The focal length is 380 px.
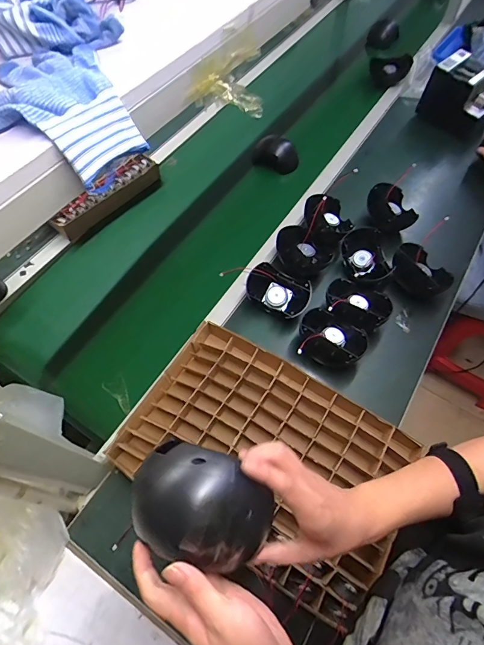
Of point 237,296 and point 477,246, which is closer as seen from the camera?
point 237,296

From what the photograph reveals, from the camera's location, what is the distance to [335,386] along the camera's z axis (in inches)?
31.11

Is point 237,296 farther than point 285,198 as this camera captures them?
No

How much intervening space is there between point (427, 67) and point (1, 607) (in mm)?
1618

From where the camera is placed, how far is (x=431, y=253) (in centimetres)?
119.0

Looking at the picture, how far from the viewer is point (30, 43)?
0.395 meters

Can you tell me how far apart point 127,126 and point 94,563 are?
62.9cm

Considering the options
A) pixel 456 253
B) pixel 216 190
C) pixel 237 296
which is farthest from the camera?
pixel 456 253

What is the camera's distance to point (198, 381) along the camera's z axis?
708 millimetres

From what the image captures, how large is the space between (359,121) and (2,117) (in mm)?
1104

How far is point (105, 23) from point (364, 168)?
827 millimetres

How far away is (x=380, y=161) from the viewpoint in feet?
3.267

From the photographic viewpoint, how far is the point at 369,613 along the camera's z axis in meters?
0.443

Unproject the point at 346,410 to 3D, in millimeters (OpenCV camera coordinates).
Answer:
(191, 161, 689)

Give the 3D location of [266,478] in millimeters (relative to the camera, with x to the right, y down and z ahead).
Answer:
(21, 131, 321)

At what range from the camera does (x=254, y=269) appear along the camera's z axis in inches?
30.36

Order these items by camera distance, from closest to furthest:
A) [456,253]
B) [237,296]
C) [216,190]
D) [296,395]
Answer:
[296,395], [237,296], [216,190], [456,253]

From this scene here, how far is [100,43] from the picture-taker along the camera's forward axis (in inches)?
15.90

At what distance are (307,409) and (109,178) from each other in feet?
2.438

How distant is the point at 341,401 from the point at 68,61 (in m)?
0.621

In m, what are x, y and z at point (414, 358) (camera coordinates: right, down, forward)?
(0.356, 0.074, 0.776)

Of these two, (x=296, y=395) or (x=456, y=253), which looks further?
(x=456, y=253)

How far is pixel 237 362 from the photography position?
2.367 feet
